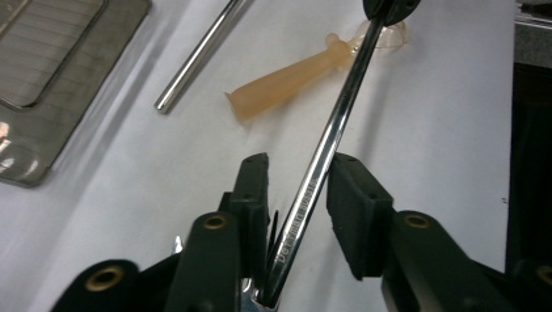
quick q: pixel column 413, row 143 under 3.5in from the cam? no
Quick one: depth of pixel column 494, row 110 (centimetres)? 16.6cm
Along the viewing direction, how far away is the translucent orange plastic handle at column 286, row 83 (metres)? 0.165m
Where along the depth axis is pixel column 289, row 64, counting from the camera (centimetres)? 18.3cm
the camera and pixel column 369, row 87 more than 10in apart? no
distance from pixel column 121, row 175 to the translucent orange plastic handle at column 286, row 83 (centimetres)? 10.8cm
